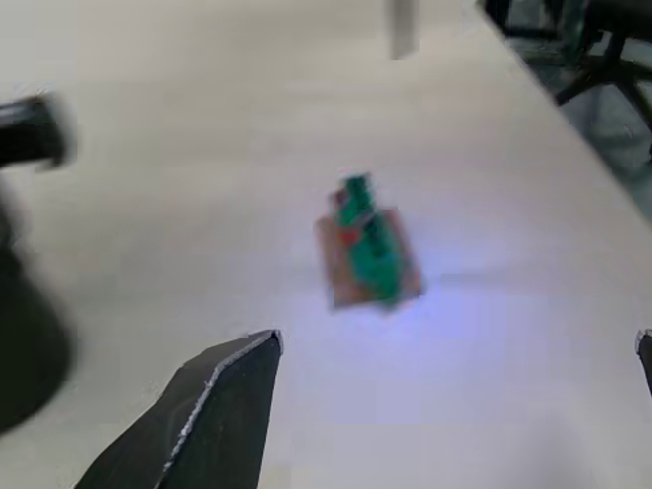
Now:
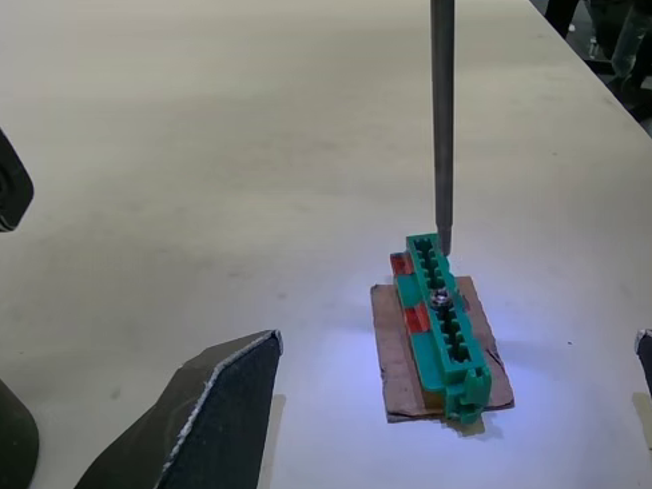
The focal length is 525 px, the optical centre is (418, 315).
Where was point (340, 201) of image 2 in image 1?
[292, 165]
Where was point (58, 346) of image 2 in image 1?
[70, 288]
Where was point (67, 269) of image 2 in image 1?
[68, 230]
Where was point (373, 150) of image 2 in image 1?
[319, 122]
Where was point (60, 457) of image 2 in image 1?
[86, 366]
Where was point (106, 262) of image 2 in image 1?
[100, 223]
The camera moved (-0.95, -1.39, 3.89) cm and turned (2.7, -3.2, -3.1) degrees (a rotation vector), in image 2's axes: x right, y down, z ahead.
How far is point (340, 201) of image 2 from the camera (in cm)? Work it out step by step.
Match in image 1: (292, 165)
Lens distortion: small
Without the rotation = (292, 165) rotated by (-2.7, 3.2, 3.1) degrees = (331, 187)
Parallax in y = 187 - 201 = -14 px
Pixels from centre = 187 - 315 = -128 px
Depth = (focal length × move down - pixels from centre × move ahead) / parallax = (525 × (-1.39) - (-128) × 3.89) / (-14) = (-729.75 - (-497.92)) / (-14) = -231.83 / (-14) = 16.6 cm
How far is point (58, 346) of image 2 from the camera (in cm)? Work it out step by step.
Match in image 1: (70, 288)
Lens distortion: too large to triangulate
Depth ≈ 12.7 cm
